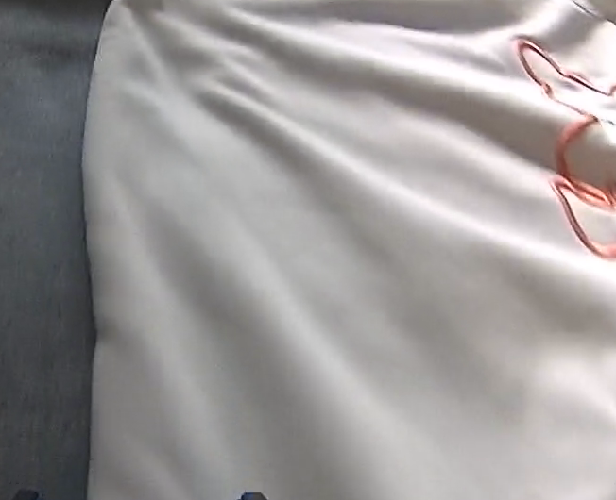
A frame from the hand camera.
Query: From the camera, how far is the spot at 607,197?
Result: ~31.1 centimeters
Query: Say the depth of the spot at 19,182.
Result: ~20.5 centimeters
Query: The spot at 500,48 and the spot at 354,204: which is further from the camera?
Result: The spot at 500,48
Query: What's the straight distance from the spot at 609,158 over to the spot at 500,48?
Result: ~8.8 centimeters
Query: quick q: the spot at 601,31 under 20 centimeters from the cam?
Result: Nope
